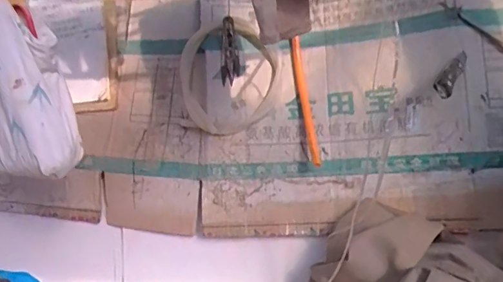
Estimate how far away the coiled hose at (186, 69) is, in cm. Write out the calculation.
Opposite edges: (235, 16), (235, 133)
Physical span ≈ 20.2 cm
Span in the image = 133 − 16 = 117 px
Focal length ≈ 450 px
Depth = focal length × physical span / span in the image = 450 × 20.2 / 117 = 77.7 cm
